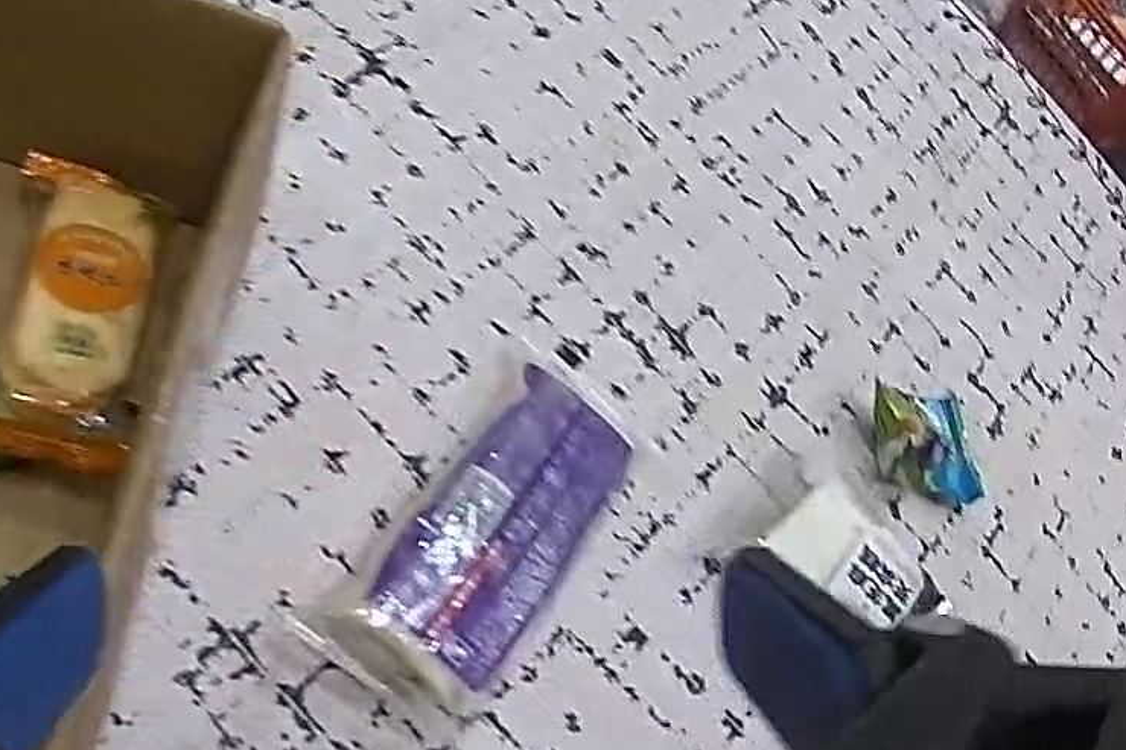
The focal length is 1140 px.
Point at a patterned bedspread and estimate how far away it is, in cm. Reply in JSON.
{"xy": [659, 134], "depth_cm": 44.6}
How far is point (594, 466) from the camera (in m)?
0.333
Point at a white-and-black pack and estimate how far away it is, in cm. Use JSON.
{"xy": [849, 552], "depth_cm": 34.3}
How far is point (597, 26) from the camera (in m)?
0.463
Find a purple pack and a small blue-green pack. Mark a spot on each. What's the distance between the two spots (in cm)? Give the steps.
Purple pack: pixel (492, 530), depth ≈ 30.5 cm
Small blue-green pack: pixel (925, 446), depth ≈ 37.9 cm
Offset across the image ≈ 16.4 cm
Depth offset = 37.9 - 30.5 = 7.4 cm
Straight-line distance = √(offset across the image² + depth offset²) = √(16.4² + 7.4²) = 18.0 cm
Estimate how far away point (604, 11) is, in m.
0.473
